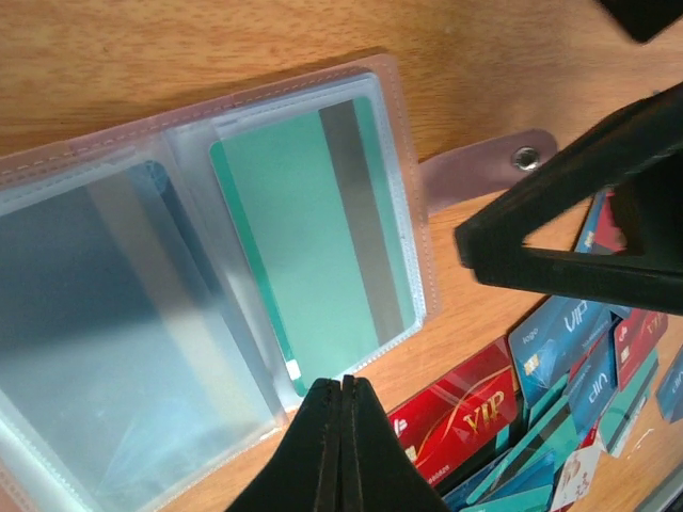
Seen from the camera, the point at (607, 172) lies at a depth of 10.1 cm.
The z-distance from the camera to the point at (16, 49) is 9.2 cm.
The point at (589, 383) appears at a camera distance of 26.2 cm.
Looking through the camera, the point at (519, 171) is about 18.2 cm away.
